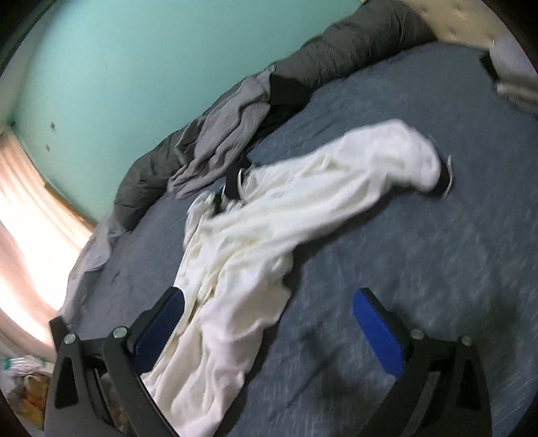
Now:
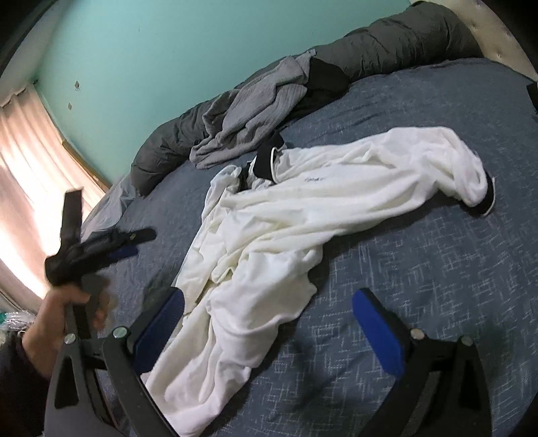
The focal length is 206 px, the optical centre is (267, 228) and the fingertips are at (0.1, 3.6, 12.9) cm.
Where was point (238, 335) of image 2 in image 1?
[226, 343]
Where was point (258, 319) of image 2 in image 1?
[239, 326]
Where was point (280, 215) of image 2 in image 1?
[249, 233]
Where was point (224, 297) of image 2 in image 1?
[210, 312]
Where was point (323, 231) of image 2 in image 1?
[288, 240]
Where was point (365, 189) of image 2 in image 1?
[324, 196]
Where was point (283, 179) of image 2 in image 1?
[252, 198]
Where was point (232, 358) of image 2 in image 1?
[224, 365]
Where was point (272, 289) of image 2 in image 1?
[247, 298]
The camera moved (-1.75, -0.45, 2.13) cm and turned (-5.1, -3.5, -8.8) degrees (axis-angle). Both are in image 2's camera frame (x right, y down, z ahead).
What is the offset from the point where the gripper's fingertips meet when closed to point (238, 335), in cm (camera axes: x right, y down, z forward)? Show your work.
Same point in image 1: (226, 343)
Lens distortion: too large to triangulate
Depth ≈ 14.6 cm
Right of the camera ≈ -2.3 cm
Down from the camera ≈ 8.5 cm
From the fingertips = (right, down, depth) − fingertips = (-2.3, 8.5, 14.6) − (0.1, 3.6, 12.9) = (-2.4, 4.9, 1.7) cm
Between the fingers? no
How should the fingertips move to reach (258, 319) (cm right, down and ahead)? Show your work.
Same point in image 1: (239, 326)
Lens distortion: too large to triangulate
Depth ≈ 15.4 cm
Right of the camera ≈ -0.8 cm
Down from the camera ≈ 7.3 cm
From the fingertips = (right, down, depth) − fingertips = (-0.8, 7.3, 15.4) − (0.1, 3.6, 12.9) = (-0.9, 3.7, 2.5) cm
Between the fingers? no
